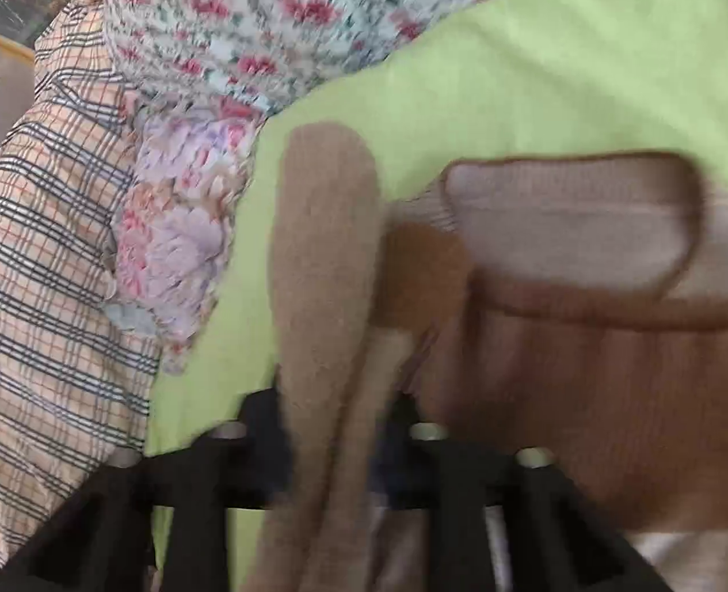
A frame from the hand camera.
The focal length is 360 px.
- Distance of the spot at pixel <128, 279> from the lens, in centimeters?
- It's roughly 50.0cm from the lens.
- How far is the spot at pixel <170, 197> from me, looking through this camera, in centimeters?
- The camera is 47.0cm from the spot at pixel <170, 197>.
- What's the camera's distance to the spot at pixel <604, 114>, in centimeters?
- Close to 13.0cm.
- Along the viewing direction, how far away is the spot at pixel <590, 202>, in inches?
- 5.4in.
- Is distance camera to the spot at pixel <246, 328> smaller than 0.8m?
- Yes.
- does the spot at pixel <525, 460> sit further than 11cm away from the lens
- No.
